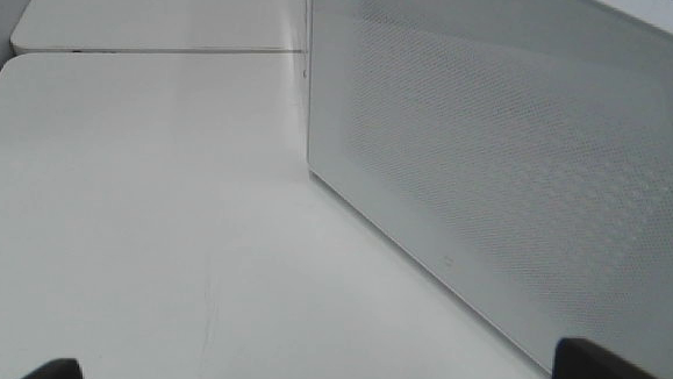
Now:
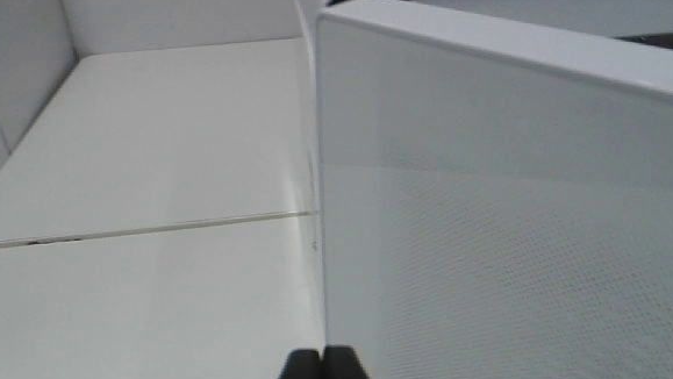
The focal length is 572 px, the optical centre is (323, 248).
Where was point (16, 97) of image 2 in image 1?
out of view
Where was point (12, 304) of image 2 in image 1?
[65, 95]
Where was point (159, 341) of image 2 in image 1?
[183, 132]
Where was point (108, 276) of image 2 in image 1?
[140, 83]
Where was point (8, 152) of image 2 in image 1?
out of view
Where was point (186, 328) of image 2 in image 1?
[203, 125]
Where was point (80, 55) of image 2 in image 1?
out of view
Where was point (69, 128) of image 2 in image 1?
out of view
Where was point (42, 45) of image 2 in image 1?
out of view
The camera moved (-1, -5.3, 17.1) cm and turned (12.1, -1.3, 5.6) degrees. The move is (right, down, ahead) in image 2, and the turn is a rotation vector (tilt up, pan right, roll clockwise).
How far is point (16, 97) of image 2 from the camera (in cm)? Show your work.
In image 1: out of view, so can't triangulate
Estimated depth ≈ 79.7 cm
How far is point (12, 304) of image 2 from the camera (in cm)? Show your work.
In image 1: (65, 95)
Lens distortion: small
Corrected for the turn = (65, 95) rotated by (-12.1, 1.3, -5.6) degrees = (80, 244)
Shift in x = 80 - 12 = 68 px
Pixels from centre = 80 - 323 = -243 px
Depth = (focal length · move right - pixels from centre · move ahead) / shift = (572 · (-1) - (-243) · 17.1) / 68 = (-572 - (-4155.3)) / 68 = 3583.3 / 68 = 52.7 cm
